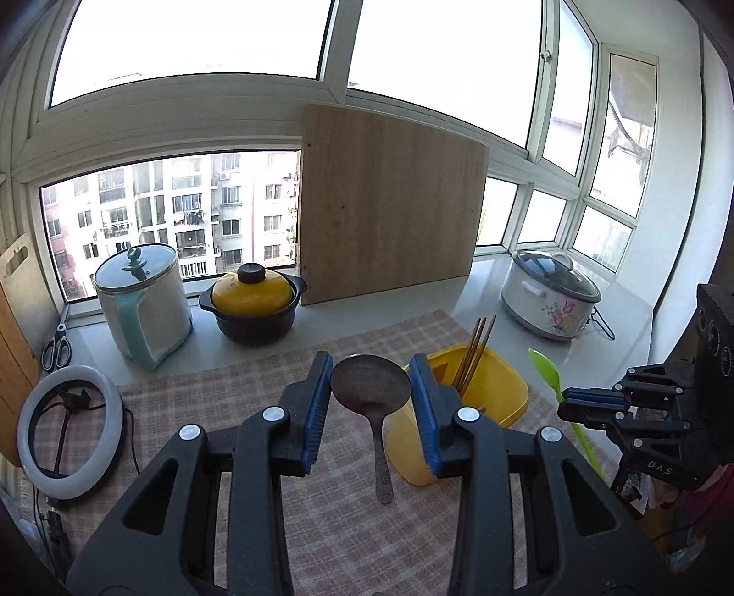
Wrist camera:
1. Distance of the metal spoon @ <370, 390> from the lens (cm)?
11.2
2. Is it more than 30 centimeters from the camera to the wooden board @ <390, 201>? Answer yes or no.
yes
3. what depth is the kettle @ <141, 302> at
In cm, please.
31.0
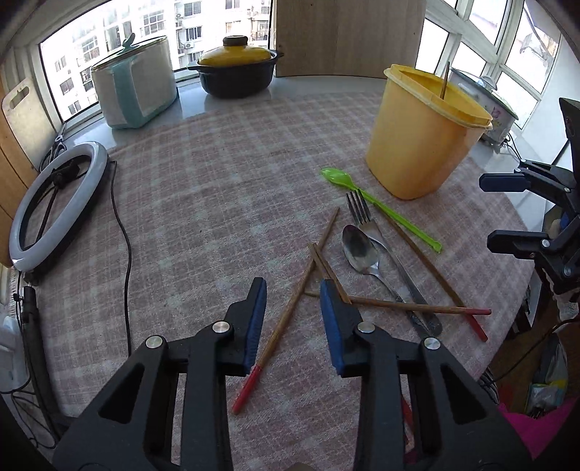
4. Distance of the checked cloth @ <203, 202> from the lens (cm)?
23.0
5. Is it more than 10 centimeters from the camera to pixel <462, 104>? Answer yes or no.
yes
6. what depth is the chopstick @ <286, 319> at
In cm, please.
17.3
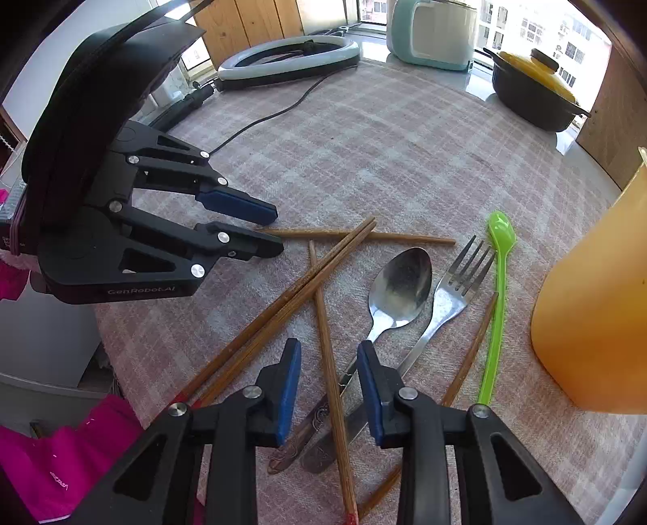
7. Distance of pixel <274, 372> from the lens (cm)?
9.3
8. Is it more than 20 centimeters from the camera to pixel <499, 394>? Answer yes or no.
no
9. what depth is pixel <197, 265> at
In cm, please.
10.7
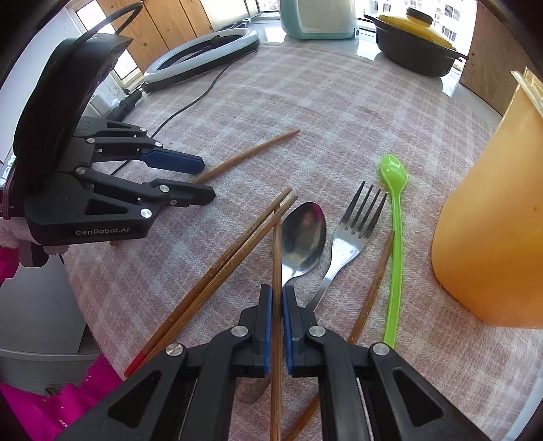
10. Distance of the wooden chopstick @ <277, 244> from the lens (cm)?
13.7
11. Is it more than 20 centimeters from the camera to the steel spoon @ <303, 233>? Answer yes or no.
no
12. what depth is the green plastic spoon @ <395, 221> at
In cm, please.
13.6
